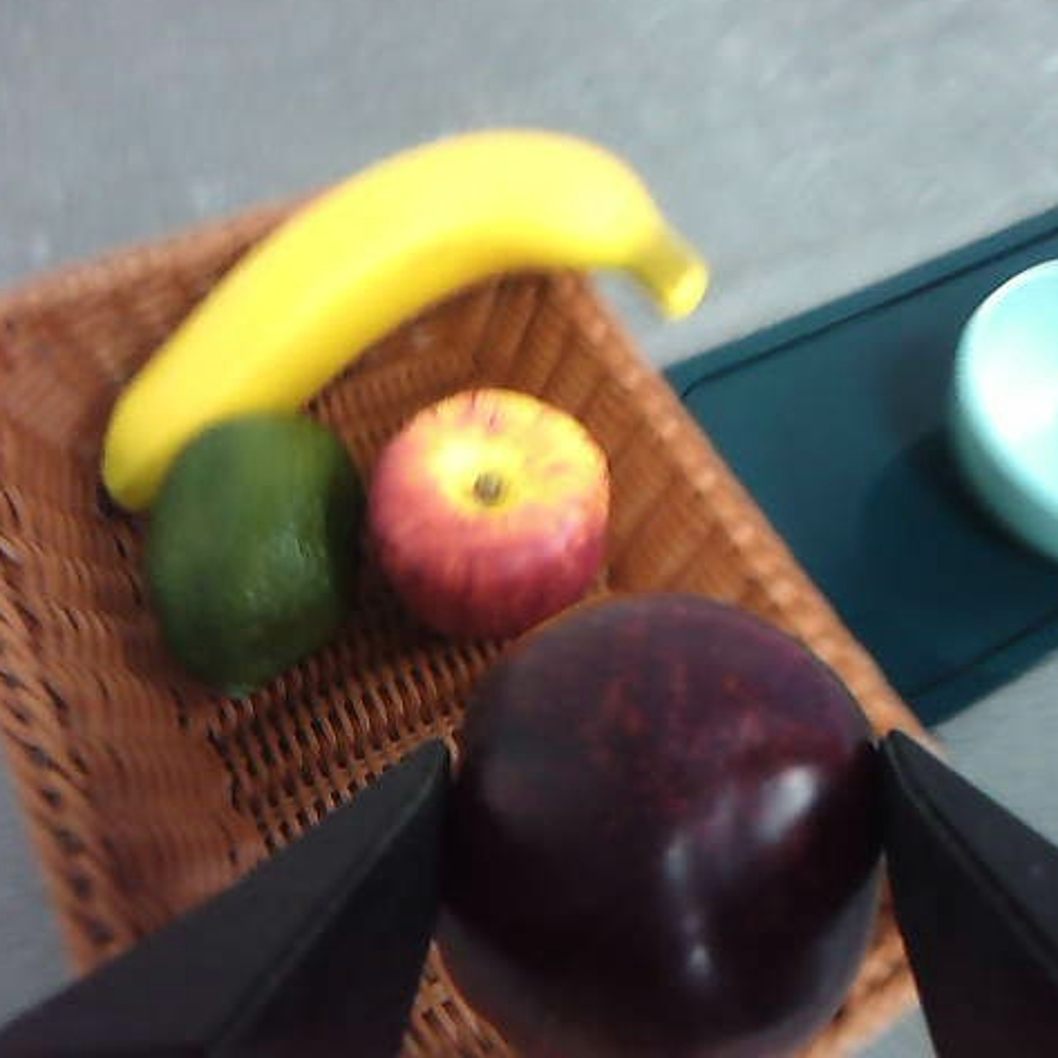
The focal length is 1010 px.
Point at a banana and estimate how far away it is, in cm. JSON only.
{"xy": [361, 274], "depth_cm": 30.7}
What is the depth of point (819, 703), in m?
0.114
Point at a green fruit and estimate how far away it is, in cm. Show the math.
Pixel: (253, 544)
Opposite edges: (236, 696), (263, 418)
Apparent size = √((263 − 236)² + (696 − 418)²) = 279 px
Physical size ≈ 7.8 cm
Distance = focal length × physical size / apparent size = 1010 × 7.8 / 279 = 28.2 cm
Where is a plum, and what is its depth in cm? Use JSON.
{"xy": [663, 824], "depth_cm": 10.2}
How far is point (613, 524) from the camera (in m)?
0.334
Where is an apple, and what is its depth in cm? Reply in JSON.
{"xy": [490, 511], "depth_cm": 27.4}
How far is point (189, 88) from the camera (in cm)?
44.5
